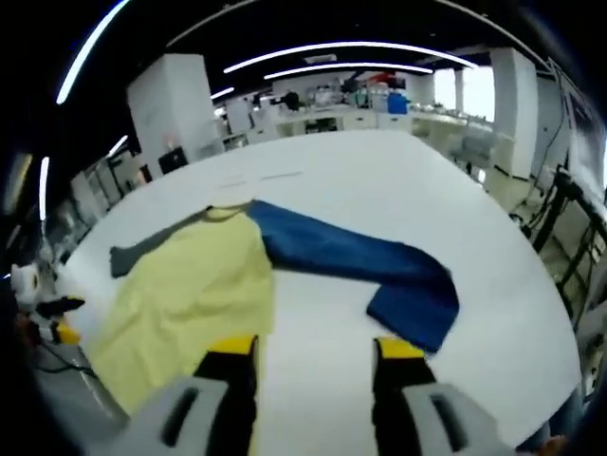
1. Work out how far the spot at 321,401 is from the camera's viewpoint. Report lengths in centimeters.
12.7
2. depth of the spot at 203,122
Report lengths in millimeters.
2375
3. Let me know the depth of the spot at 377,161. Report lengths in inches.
19.9
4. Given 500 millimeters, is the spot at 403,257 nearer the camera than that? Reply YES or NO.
YES
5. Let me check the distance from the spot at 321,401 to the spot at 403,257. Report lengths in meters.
0.173
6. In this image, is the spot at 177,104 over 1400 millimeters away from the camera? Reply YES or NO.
YES
